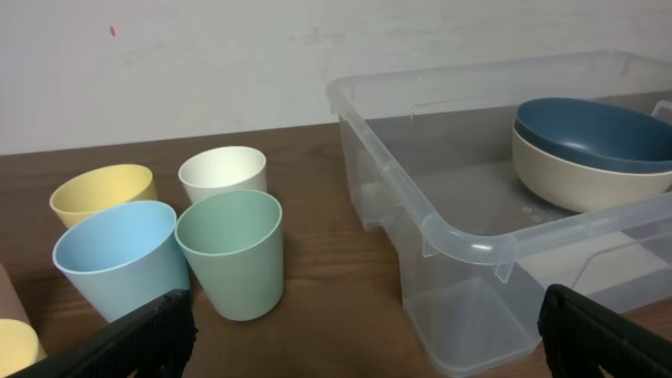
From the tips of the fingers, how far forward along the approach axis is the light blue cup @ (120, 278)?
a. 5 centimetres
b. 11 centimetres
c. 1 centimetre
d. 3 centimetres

b

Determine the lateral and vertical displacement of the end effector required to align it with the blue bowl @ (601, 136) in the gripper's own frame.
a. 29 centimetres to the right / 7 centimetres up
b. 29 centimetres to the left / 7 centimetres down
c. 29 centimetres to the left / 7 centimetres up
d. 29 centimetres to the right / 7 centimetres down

d

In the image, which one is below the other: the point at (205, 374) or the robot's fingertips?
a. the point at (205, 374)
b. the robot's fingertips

a

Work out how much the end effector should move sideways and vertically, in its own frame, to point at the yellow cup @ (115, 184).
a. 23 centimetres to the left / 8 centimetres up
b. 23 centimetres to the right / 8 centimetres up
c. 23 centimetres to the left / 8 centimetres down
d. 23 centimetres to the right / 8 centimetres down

c

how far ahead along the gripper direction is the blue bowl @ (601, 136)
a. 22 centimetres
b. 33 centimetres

b

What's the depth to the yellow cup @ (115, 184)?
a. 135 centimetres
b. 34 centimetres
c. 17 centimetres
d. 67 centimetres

b

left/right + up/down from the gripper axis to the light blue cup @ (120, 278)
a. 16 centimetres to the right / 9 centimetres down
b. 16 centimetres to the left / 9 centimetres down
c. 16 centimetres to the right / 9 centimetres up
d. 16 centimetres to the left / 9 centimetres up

b

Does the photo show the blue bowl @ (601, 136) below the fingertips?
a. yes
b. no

b

